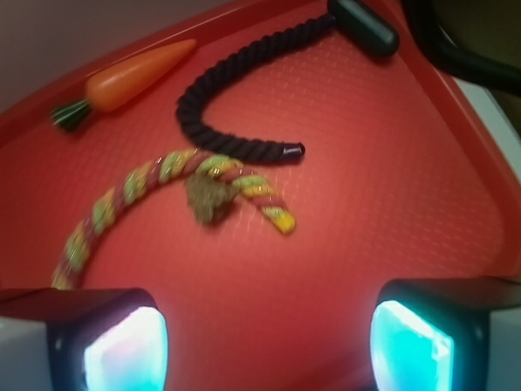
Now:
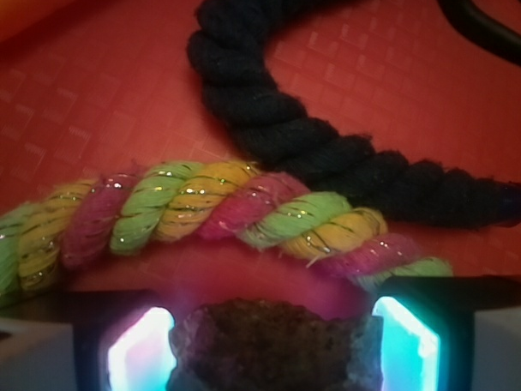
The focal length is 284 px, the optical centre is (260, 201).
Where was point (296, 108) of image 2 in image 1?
[207, 127]
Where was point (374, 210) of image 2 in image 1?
[233, 156]
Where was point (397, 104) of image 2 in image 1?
[254, 119]
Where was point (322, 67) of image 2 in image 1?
[224, 110]
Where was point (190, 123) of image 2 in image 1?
[178, 137]
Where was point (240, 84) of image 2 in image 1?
[189, 123]
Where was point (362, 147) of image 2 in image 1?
[228, 137]
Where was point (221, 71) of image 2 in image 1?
[183, 120]
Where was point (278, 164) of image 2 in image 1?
[202, 146]
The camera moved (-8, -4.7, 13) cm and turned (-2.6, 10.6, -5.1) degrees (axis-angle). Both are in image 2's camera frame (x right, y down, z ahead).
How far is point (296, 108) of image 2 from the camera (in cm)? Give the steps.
In image 1: (207, 127)
Lens distortion: small
Without the rotation = (207, 127) rotated by (2.6, -10.6, 5.1) degrees = (157, 102)
Shift in x = 157 - 296 = -139 px
Pixels from centre = 157 - 260 = -103 px
Depth = (focal length · move right - pixels from centre · move ahead) / shift = (284 · (-8) - (-103) · 13) / (-139) = (-2272 - (-1339)) / (-139) = -933 / (-139) = 6.7 cm
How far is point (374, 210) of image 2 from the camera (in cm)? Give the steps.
In image 1: (233, 156)
Lens distortion: small
Without the rotation = (233, 156) rotated by (2.6, -10.6, 5.1) degrees = (183, 136)
Shift in x = 183 - 374 = -191 px
Pixels from centre = 183 - 260 = -77 px
Depth = (focal length · move right - pixels from centre · move ahead) / shift = (284 · (-8) - (-77) · 13) / (-191) = (-2272 - (-1001)) / (-191) = -1271 / (-191) = 6.7 cm
